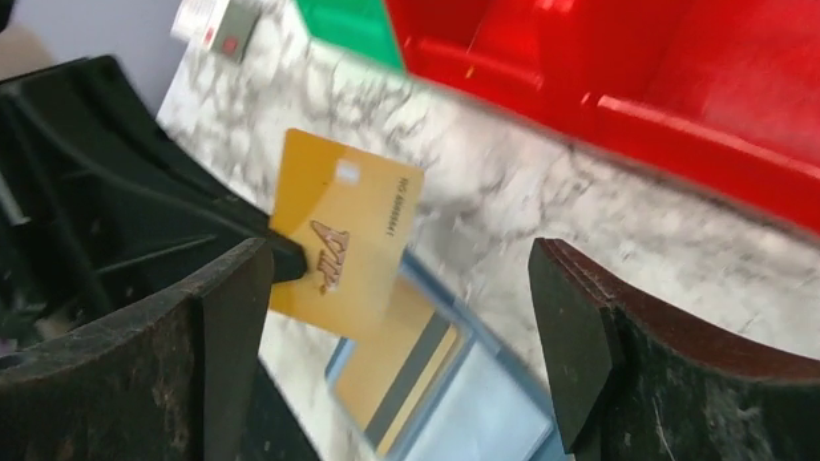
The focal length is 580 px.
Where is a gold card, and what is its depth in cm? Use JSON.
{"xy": [347, 193], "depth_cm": 21.3}
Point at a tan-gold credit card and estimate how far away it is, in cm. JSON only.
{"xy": [402, 354], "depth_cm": 31.8}
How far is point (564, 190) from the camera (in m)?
0.288
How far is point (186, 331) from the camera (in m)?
0.094
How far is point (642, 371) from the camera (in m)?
0.078
